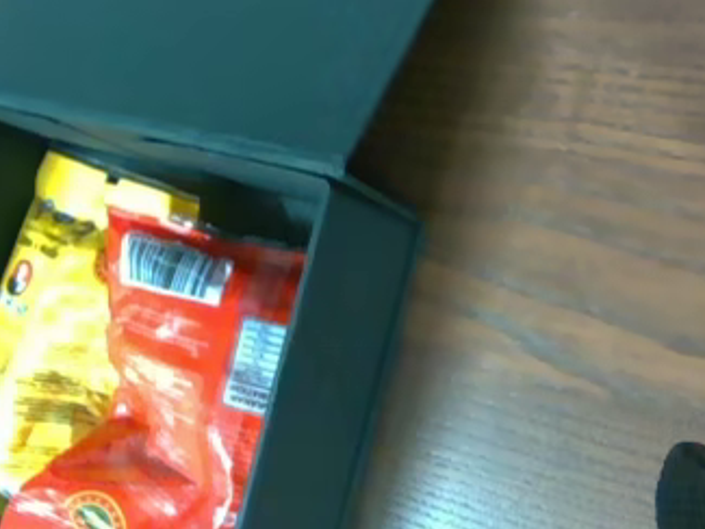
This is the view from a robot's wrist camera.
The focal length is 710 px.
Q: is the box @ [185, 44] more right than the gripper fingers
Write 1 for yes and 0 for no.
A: 0
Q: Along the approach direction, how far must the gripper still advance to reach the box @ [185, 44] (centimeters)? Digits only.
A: 17.8
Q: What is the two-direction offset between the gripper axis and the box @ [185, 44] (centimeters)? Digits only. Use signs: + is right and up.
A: -4.3, 3.3
